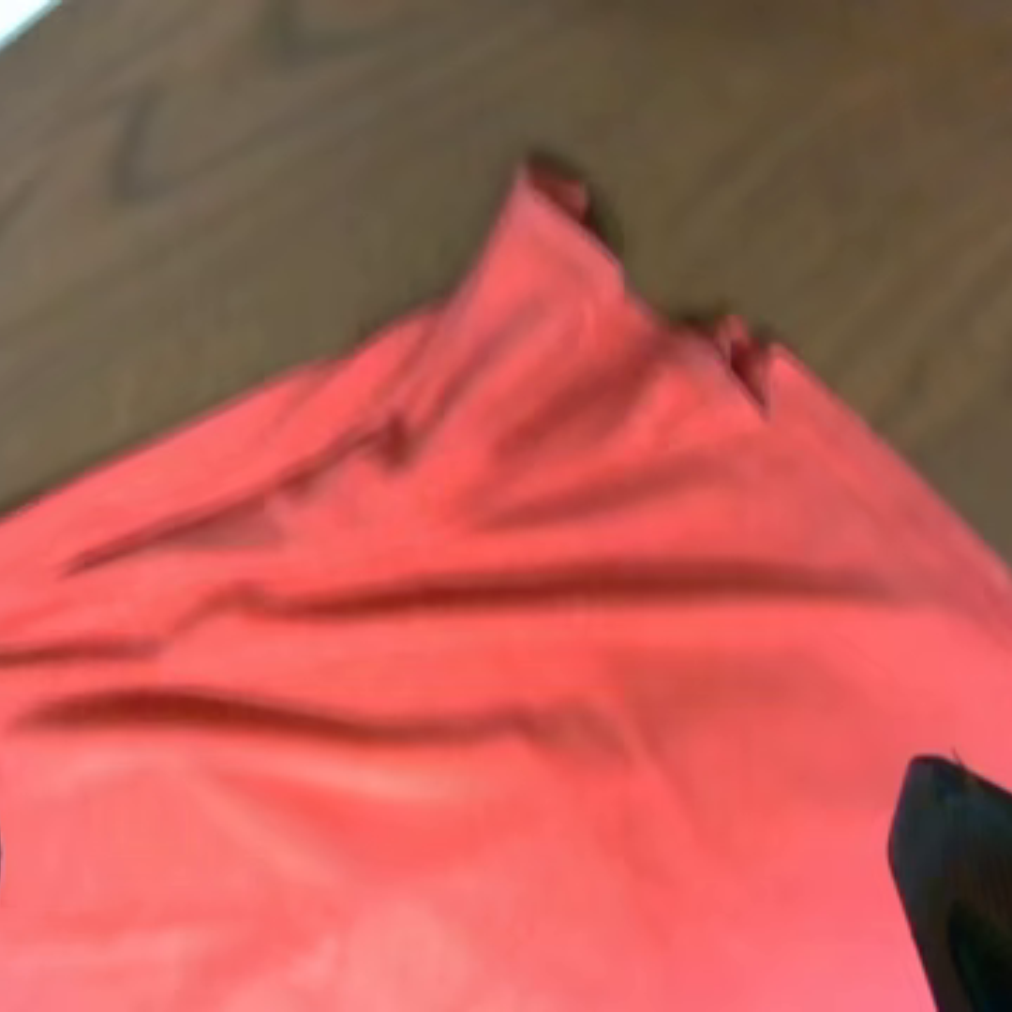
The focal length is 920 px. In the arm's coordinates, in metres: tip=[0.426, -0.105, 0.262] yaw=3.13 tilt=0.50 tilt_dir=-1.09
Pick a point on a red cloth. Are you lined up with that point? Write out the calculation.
Red cloth: at (448, 684)
Going straight down, the gripper lands at: (614, 599)
Gap right in the picture ≈ -0.067 m
Gap up in the picture ≈ -0.037 m
Picture right, in the arm's axes = (cos(yaw), sin(yaw)) = (cos(3.13), sin(3.13)) = (-1.000, 0.012)
Picture up, in the arm's axes = (-sin(yaw), cos(yaw)) = (-0.012, -1.000)
Move = gap right × picture right + gap up × picture up = -0.067 × (-1.000, 0.012) + (-0.037) × (-0.012, -1.000) = (0.067, 0.036) m
New position = tip + move = (0.426, -0.105) + (0.067, 0.036) = (0.493, -0.069) m
Length of the move = √(0.067² + 0.036²) = 0.076 m
Lined up (within 0.02 m)? 0.076 ≥ 0.02, so no
